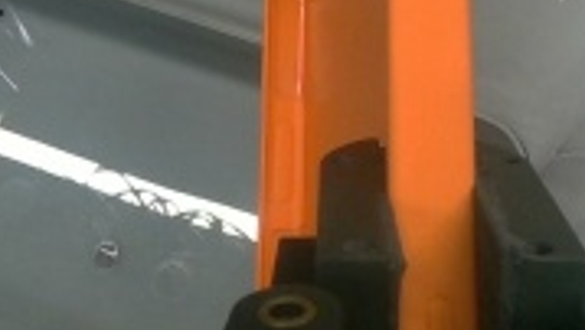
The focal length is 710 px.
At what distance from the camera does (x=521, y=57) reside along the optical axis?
23.0 cm

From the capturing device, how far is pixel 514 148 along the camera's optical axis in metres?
0.219

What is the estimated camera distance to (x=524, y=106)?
0.224m

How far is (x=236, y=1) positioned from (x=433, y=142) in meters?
0.170

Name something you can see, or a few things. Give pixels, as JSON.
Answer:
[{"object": "orange phone case", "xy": [384, 21]}]

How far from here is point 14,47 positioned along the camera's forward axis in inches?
9.76

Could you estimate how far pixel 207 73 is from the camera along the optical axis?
0.238 metres

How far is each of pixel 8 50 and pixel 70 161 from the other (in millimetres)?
48

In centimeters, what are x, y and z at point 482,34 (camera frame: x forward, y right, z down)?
(23.4, 6.4, -4.4)

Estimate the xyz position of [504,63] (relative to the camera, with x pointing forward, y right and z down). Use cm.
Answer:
(23.0, 7.1, -3.4)

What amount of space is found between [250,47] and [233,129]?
3.0 cm

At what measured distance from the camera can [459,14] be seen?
0.304 ft

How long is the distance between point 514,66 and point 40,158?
15.6 centimetres

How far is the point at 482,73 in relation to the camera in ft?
0.752

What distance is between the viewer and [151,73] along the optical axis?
0.240 m
